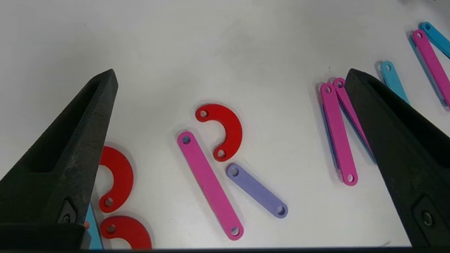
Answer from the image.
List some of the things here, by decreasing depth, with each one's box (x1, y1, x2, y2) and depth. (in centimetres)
- blue plastic strip: [381, 61, 410, 104]; 40.5 cm
- pink plastic strip: [333, 77, 371, 152]; 38.2 cm
- pink plastic strip: [320, 83, 358, 186]; 36.9 cm
- red curved plastic piece: [195, 104, 242, 162]; 35.0 cm
- purple plastic strip: [226, 164, 288, 218]; 34.0 cm
- pink plastic strip: [177, 131, 244, 240]; 32.4 cm
- red curved plastic piece: [99, 146, 133, 213]; 31.4 cm
- red curved plastic piece: [100, 216, 152, 250]; 30.3 cm
- blue plastic strip: [85, 203, 103, 250]; 28.9 cm

